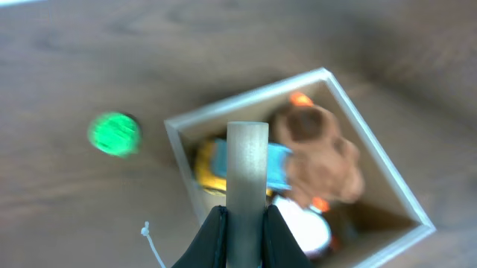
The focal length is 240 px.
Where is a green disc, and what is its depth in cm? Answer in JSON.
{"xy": [115, 132], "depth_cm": 29.8}
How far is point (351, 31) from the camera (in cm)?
45.2
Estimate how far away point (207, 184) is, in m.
0.274
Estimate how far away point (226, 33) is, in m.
0.413
